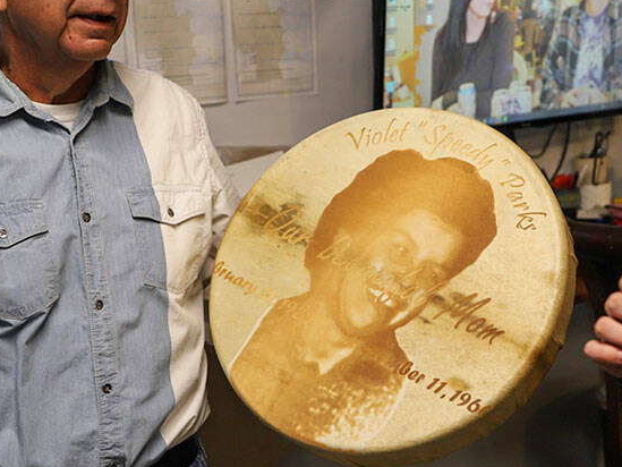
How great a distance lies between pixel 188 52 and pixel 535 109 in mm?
1088

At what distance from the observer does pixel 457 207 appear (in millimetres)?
1686

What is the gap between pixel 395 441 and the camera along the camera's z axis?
150cm

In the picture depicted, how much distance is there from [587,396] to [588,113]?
2.79 ft

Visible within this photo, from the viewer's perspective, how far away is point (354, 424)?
1.54m

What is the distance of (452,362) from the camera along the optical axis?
5.07 feet

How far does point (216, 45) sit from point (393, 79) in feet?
1.53

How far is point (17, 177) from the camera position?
1.65 metres

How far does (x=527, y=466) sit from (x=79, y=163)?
207 centimetres

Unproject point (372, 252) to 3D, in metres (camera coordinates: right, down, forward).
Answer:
(0.09, 0.03, 1.72)

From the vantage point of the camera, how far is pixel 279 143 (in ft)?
9.41

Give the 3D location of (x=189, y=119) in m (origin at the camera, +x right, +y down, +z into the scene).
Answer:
(-0.19, -0.18, 1.87)

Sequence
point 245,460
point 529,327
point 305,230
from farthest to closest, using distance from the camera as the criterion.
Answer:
point 245,460 → point 305,230 → point 529,327

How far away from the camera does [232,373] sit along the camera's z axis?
5.56ft

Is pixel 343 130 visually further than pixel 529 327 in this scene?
Yes

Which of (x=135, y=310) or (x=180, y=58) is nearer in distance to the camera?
(x=135, y=310)

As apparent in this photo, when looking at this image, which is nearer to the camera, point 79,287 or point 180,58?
point 79,287

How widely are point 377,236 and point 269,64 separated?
1.19 metres

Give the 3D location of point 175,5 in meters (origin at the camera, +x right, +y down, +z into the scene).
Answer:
(-0.30, -0.51, 2.66)

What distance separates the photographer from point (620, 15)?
3474mm

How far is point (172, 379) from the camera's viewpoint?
1.71 metres

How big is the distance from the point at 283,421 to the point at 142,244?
0.34 metres

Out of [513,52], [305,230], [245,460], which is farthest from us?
[513,52]
